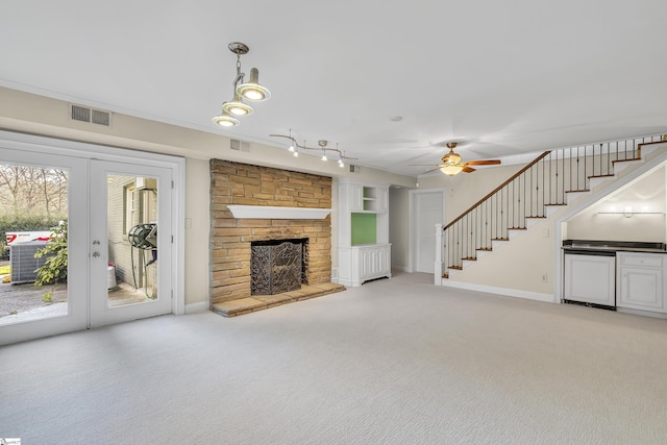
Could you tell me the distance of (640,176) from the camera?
473 centimetres

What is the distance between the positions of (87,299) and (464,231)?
6972mm

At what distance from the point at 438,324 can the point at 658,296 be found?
10.7 ft

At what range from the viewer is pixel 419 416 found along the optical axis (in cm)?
223

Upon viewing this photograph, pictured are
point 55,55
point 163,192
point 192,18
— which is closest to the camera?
point 192,18

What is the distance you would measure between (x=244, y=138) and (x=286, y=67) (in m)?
2.20

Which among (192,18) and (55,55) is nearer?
(192,18)

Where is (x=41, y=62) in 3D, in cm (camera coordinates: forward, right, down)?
(252, -226, -124)

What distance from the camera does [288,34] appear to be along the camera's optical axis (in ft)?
7.02

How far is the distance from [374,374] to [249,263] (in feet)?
10.0

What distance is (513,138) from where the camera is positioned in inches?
181

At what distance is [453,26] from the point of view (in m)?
2.06

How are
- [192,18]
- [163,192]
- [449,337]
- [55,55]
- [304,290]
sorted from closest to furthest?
[192,18], [55,55], [449,337], [163,192], [304,290]

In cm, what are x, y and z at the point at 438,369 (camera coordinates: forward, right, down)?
(291, 94, 132)

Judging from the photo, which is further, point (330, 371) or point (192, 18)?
point (330, 371)

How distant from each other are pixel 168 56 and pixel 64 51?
730 millimetres

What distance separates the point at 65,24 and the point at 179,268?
10.6ft

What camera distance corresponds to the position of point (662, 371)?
9.50 feet

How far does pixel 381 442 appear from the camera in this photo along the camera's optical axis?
6.44 ft

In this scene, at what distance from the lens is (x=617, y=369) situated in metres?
2.93

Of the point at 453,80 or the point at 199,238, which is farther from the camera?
the point at 199,238

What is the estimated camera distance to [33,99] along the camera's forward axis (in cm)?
304

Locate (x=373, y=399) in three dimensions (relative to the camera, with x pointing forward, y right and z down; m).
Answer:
(2.43, 0.30, 1.32)
